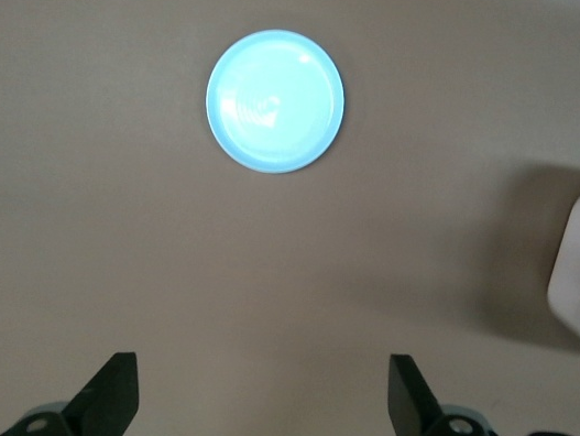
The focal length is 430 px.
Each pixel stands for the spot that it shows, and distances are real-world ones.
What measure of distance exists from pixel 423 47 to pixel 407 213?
22.3 cm

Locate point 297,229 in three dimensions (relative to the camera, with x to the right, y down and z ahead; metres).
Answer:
(0.011, 0.017, 0.611)

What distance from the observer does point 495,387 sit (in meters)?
0.632

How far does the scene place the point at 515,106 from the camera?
1.872 feet

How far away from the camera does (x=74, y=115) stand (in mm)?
601

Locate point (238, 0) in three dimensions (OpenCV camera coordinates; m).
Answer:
(-0.069, -0.291, 0.568)

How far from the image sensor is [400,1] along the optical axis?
558 millimetres

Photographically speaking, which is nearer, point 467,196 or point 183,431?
point 467,196

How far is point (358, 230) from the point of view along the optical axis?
1.991ft

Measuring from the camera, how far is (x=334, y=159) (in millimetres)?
593

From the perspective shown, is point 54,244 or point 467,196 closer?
point 467,196

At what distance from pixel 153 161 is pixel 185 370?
1.048 feet

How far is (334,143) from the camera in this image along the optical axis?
590 mm

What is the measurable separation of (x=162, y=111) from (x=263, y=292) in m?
0.295

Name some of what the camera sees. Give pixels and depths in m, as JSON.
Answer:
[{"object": "blue plate", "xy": [276, 100], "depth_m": 0.577}]

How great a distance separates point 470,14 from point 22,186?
0.671 m

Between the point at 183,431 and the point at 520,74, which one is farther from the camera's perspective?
the point at 183,431

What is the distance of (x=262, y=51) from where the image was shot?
1.854ft
